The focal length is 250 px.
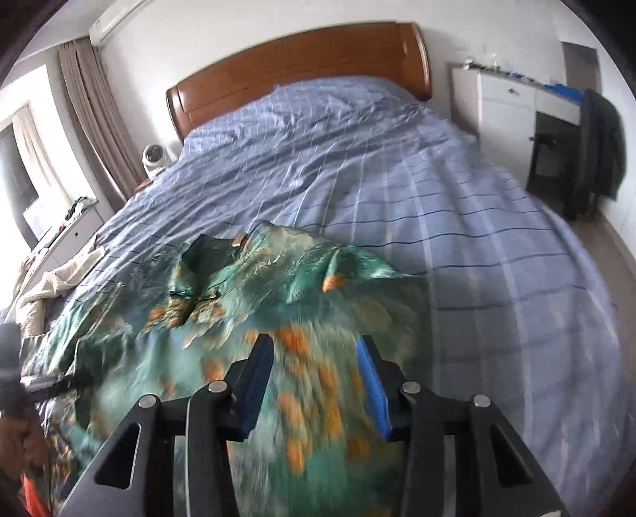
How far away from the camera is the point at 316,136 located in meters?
0.78

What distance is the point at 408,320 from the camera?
18.0cm

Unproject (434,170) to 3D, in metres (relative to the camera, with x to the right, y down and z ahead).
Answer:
(0.250, -0.216, 0.433)

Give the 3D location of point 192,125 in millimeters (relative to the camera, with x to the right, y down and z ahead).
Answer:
(-890, -1072, 1356)

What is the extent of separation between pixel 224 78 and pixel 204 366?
5.671ft

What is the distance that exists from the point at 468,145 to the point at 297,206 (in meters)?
0.55

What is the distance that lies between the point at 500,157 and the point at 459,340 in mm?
1513

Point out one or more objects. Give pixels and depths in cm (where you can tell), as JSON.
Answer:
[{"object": "small white fan", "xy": [153, 157], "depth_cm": 149.6}, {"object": "wooden headboard", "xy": [301, 64], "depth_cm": 106.6}, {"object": "white cabinet", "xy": [512, 103]}, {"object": "blue checked sheet", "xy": [397, 167], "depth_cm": 47.8}, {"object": "cream blanket", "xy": [47, 286]}]

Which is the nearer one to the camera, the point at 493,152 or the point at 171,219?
the point at 171,219

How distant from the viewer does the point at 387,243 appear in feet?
1.02

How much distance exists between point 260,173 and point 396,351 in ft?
2.01

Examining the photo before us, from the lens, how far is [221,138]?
43.11 inches

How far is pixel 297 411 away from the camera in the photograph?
146mm

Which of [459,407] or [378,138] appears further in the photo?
[378,138]

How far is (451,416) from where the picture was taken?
62mm

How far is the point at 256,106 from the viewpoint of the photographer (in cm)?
109.3

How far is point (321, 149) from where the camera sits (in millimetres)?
649
